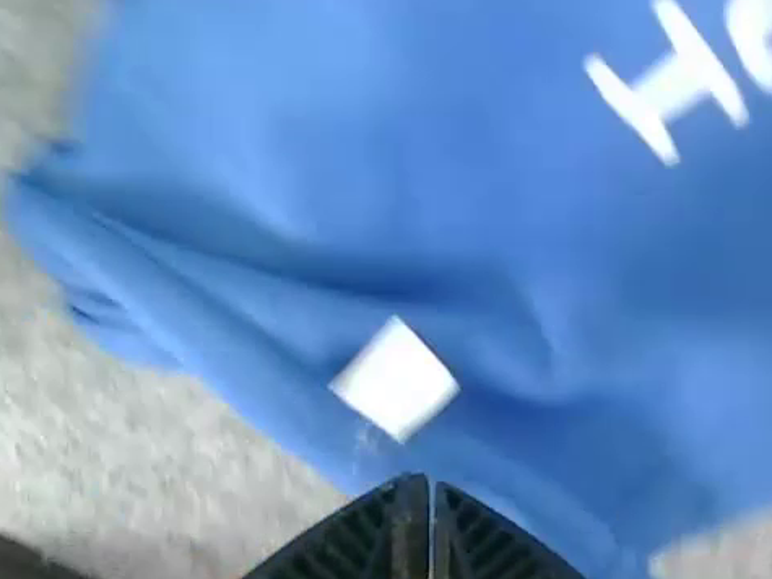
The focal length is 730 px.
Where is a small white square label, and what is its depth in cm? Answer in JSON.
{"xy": [395, 379], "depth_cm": 18.4}
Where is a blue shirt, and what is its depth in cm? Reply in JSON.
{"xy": [512, 231], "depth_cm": 16.3}
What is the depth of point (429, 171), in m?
0.156
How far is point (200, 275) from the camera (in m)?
0.172
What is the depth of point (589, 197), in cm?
15.7
